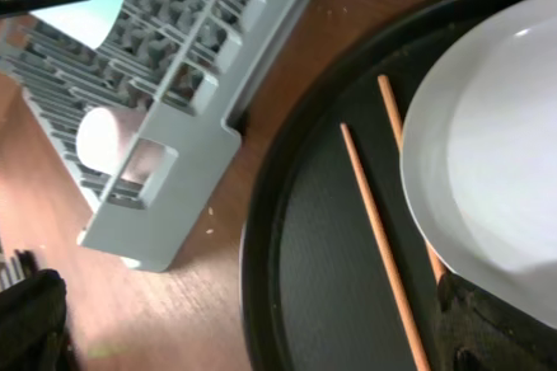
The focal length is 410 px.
As viewed from the wrist camera, by how much is the thin wooden chopstick seen at column 405, row 309 above or below the gripper's line in millimetres?
=> 132 down
Left/right offset of the thin wooden chopstick seen at column 405, row 309 with respect to the end effector in millimetres?
=> 99 to the right
190 mm forward along the gripper axis — would that still leave it short of the plate seen at column 528, row 159? True or false?
=> False.
